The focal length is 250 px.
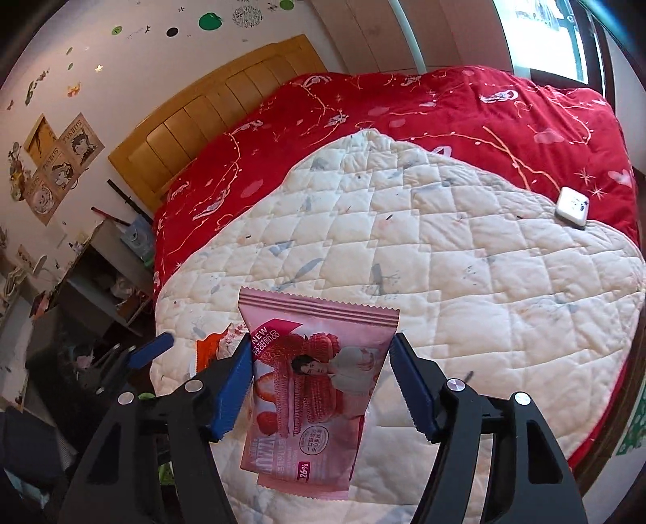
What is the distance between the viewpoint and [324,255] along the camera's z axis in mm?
381

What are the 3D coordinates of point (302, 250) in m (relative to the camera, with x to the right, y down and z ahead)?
(-0.034, -0.040, 0.410)

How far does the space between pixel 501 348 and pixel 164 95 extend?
2058mm

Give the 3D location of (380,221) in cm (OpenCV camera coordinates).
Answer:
(9.2, -8.5, 38.2)

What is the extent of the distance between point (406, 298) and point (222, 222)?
569mm

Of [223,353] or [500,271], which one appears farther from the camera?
[500,271]

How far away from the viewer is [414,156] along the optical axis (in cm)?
46.8

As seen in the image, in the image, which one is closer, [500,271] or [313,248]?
[500,271]

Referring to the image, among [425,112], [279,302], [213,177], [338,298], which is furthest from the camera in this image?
[213,177]

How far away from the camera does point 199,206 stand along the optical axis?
2.793ft

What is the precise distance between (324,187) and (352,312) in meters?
0.45

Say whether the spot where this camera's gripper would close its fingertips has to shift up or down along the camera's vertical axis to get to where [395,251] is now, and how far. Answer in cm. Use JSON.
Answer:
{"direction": "up", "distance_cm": 6.8}

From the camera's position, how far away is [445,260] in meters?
0.28

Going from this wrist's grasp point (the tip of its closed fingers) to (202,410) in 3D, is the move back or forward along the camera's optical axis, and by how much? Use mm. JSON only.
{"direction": "back", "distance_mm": 62}

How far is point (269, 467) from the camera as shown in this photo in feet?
0.34

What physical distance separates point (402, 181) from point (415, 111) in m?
0.47

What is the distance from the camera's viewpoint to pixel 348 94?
107.5cm

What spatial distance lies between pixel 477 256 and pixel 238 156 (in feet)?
3.95

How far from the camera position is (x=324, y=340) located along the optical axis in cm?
11.5

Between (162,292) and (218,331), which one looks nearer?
(218,331)

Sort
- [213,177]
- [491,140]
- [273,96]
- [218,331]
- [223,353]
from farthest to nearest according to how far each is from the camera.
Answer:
[273,96]
[213,177]
[491,140]
[218,331]
[223,353]

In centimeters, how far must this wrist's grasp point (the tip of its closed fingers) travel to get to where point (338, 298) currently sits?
18.9

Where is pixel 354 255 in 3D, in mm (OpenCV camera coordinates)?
(46, -27, 353)

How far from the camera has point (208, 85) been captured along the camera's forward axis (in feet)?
4.00

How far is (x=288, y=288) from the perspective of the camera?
368 millimetres

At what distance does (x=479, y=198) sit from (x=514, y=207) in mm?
60

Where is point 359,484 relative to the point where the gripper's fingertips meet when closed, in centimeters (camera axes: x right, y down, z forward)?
(3.2, 15.1, 3.2)
